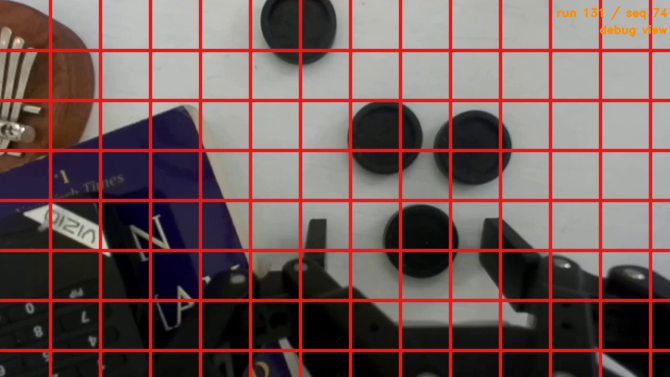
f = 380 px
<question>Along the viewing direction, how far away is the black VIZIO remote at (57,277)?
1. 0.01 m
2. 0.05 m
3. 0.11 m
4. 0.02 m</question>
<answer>3</answer>
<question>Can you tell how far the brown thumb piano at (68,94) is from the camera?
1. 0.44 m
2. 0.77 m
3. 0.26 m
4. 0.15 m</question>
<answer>4</answer>
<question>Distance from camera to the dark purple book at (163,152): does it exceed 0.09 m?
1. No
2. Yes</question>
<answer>2</answer>
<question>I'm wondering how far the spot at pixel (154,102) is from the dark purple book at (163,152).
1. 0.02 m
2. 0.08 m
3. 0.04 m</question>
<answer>3</answer>
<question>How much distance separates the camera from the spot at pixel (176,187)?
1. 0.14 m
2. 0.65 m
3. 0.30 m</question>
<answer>1</answer>
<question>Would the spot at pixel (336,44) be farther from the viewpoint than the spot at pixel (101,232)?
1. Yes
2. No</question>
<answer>1</answer>
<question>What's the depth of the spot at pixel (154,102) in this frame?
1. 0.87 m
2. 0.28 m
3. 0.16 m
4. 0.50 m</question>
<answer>3</answer>
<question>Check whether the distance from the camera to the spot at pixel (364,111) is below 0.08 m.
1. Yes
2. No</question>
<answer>2</answer>
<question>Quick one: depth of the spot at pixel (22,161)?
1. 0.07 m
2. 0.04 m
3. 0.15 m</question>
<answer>3</answer>
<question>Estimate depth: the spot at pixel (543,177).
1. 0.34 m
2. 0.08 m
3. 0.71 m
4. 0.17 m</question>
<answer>4</answer>
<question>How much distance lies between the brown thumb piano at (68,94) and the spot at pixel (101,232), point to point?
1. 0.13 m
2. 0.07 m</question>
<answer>2</answer>
